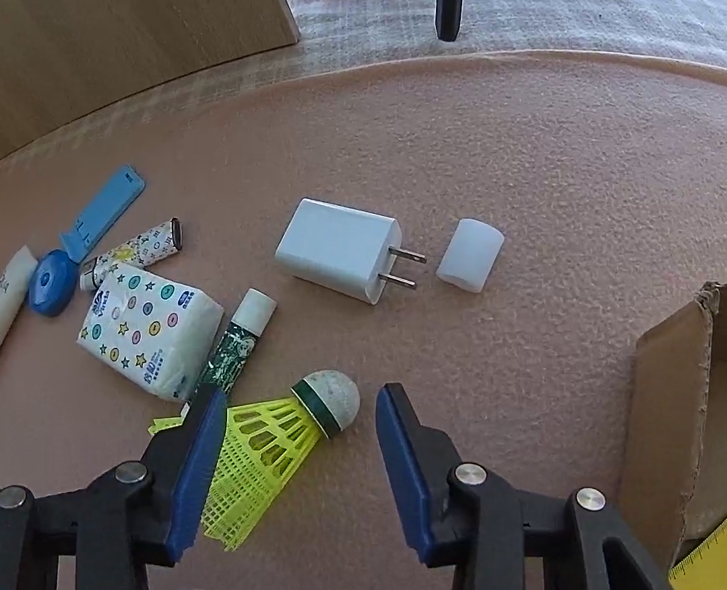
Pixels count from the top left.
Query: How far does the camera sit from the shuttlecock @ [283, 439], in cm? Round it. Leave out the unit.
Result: 15
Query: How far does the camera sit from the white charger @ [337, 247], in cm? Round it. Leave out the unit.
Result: 18
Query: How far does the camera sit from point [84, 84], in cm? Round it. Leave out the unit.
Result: 29
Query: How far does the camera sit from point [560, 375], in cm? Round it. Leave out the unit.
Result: 16
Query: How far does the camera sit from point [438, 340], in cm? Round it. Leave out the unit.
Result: 18
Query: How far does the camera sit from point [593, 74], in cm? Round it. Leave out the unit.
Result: 20
